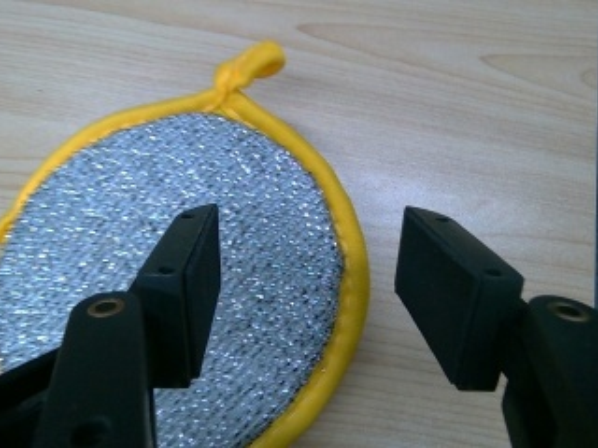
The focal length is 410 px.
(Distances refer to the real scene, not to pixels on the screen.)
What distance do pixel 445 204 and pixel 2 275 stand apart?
0.149m

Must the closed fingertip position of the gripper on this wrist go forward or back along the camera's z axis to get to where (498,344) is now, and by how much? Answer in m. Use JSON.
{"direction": "back", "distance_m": 0.036}

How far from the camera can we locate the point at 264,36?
0.554ft

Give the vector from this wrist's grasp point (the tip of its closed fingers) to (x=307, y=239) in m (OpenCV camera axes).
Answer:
(0.000, -0.002, 0.007)

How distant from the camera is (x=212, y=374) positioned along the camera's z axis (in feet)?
0.367

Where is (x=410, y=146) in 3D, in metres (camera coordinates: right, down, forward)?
(0.042, -0.030, 0.159)

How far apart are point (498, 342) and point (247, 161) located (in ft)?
0.268

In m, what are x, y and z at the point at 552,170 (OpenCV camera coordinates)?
(0.095, -0.020, 0.158)

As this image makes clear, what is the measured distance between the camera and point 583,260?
150mm

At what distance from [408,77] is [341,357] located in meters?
0.113

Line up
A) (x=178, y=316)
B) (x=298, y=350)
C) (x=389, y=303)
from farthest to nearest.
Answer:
(x=389, y=303) → (x=298, y=350) → (x=178, y=316)

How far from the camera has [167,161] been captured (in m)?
0.123

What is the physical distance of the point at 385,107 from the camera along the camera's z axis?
16.2cm

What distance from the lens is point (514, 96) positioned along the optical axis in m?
0.165

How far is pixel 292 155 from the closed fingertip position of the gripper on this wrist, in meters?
0.031

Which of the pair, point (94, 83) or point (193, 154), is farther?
point (94, 83)

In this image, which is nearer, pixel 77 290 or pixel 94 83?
pixel 77 290

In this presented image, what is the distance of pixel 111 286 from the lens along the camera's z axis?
0.378 feet

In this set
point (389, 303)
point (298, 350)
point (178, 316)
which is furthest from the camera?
point (389, 303)

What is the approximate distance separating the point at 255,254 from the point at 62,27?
138 mm

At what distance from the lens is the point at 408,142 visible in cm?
15.9

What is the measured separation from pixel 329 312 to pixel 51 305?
81mm

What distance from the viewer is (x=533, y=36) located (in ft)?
0.562

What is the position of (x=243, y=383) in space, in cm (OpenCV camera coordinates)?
(-1.5, 4.4, 11.2)

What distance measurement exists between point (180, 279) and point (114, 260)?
58mm

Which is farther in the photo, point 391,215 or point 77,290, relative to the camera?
point 391,215

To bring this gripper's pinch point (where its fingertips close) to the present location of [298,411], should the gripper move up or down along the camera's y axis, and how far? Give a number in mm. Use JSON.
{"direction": "down", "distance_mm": 47}
